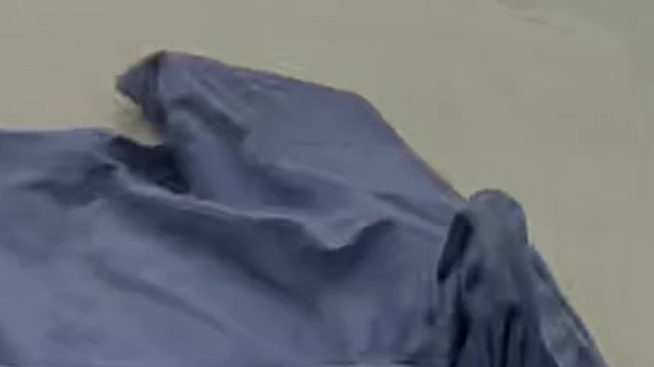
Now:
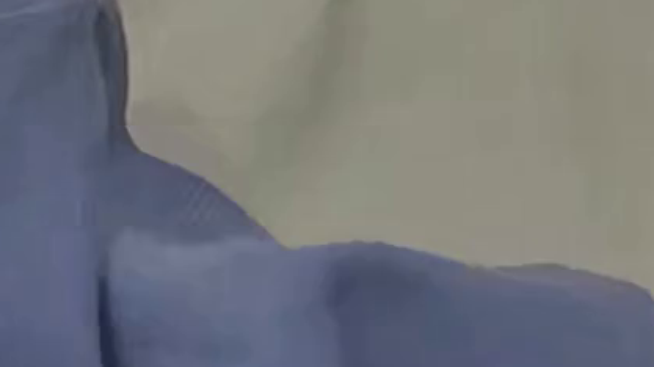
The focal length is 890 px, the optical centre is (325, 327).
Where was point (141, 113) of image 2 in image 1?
out of view
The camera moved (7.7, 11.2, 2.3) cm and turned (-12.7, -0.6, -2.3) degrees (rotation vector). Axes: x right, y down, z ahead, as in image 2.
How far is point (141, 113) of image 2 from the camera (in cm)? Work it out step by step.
In image 1: out of view, so can't triangulate
Depth ≈ 19.6 cm
